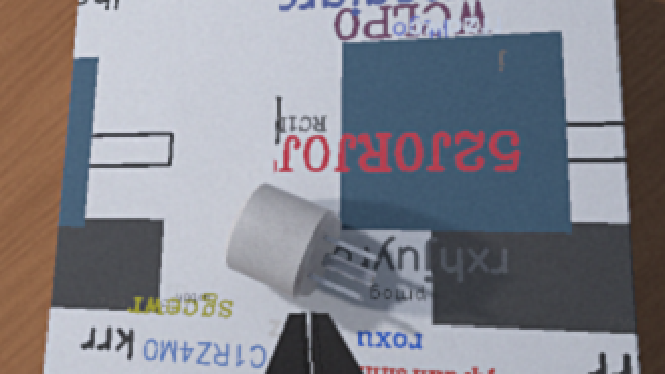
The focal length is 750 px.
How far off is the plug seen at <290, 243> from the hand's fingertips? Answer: approximately 3.9 cm
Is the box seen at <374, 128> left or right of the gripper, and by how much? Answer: 2.7 cm to the right
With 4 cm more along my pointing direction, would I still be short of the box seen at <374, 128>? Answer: yes
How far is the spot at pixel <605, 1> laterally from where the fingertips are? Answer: 10.2 cm to the right
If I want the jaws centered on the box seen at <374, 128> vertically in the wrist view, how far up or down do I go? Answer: 1.8 cm up
